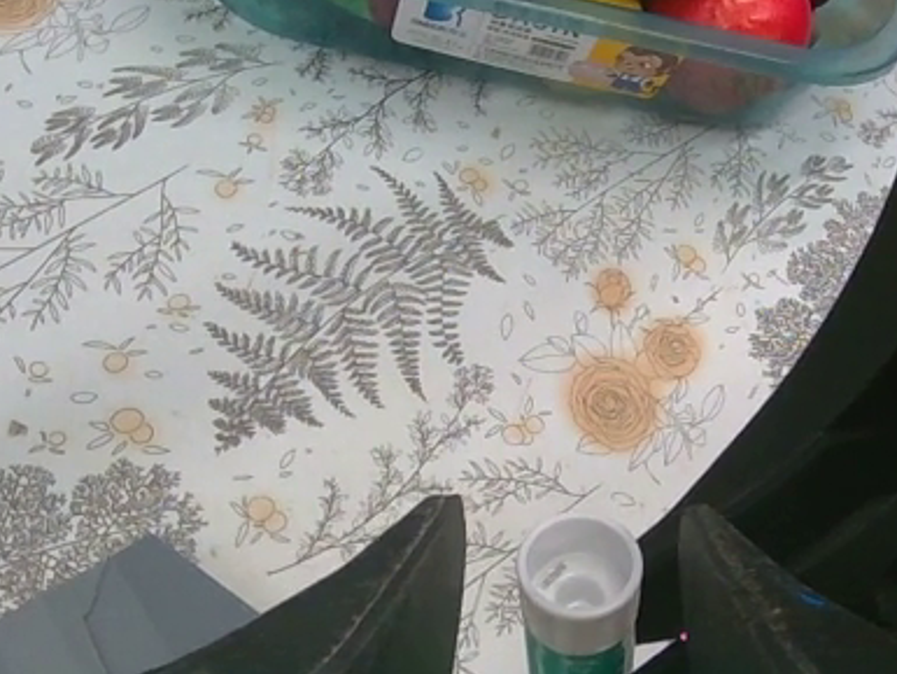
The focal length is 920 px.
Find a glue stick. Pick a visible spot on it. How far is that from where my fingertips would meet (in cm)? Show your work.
Where the fingertips would meet: pixel (569, 522), depth ≈ 14.9 cm
Glue stick: pixel (578, 637), depth ≈ 14.4 cm
Forward = object depth − fingertip depth = 14.4 − 14.9 = -0.5 cm
Right of the fingertips ≈ 0.1 cm
Down from the fingertips ≈ 1.7 cm
Straight-line distance = √(forward² + right² + down²) = √((-0.5)² + 0.1² + 1.7²) = 1.8 cm
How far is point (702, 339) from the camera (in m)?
0.43
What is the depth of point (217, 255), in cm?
37.5
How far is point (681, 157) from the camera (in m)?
0.46
